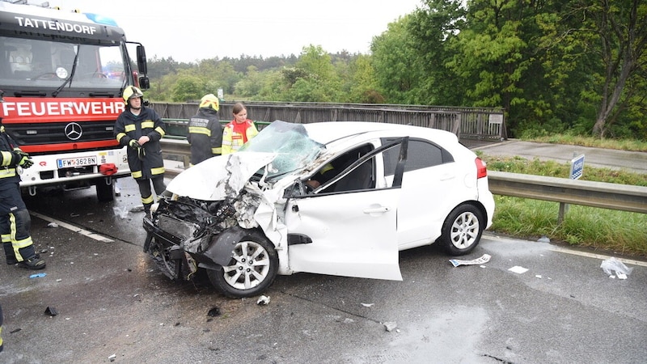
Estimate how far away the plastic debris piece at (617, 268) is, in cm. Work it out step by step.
Endpoints: (602, 260), (627, 277)
Physical size ≈ 32.9 cm
Size in pixels = sqrt((627 - 602)^2 + (277 - 260)^2) = 30 px
Focal length ≈ 480 px
Distance = focal length * physical size / size in pixels = 480 * 32.9 / 30 = 526.4 cm
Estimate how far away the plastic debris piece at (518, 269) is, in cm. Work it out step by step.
Endpoints: (509, 268), (527, 271)
Physical size ≈ 19.4 cm
Size in pixels = sqrt((527 - 509)^2 + (271 - 268)^2) = 18 px
Distance = focal length * physical size / size in pixels = 480 * 19.4 / 18 = 517.3 cm
